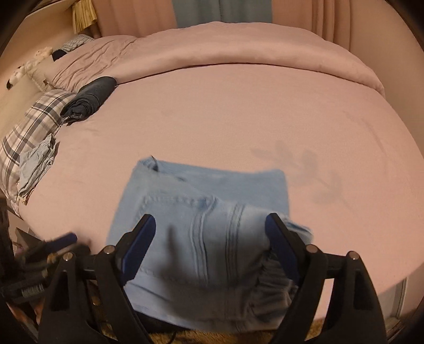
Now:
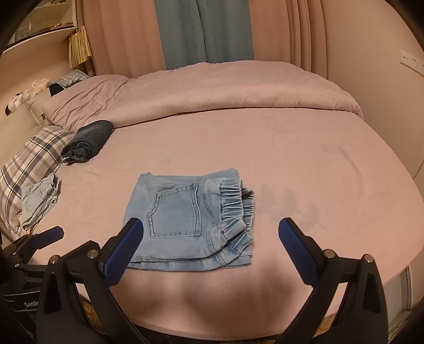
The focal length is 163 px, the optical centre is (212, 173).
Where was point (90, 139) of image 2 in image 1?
[90, 95]
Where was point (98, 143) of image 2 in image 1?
[99, 99]
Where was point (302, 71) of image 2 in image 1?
[323, 40]
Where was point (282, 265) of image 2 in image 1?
hidden
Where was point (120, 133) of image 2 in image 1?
[123, 89]
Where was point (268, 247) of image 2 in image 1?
hidden
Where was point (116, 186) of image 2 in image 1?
[111, 140]
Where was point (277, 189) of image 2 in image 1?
[294, 149]
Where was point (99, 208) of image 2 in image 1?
[91, 165]
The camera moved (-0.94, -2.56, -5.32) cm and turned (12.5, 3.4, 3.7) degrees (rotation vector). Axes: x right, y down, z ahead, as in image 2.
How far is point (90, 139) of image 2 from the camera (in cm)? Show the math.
In image 1: (90, 95)
Lens distortion: too large to triangulate
Depth ~ 48.3 cm
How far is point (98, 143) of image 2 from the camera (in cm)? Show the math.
In image 1: (99, 99)
Lens distortion: too large to triangulate
Depth ~ 51.9 cm
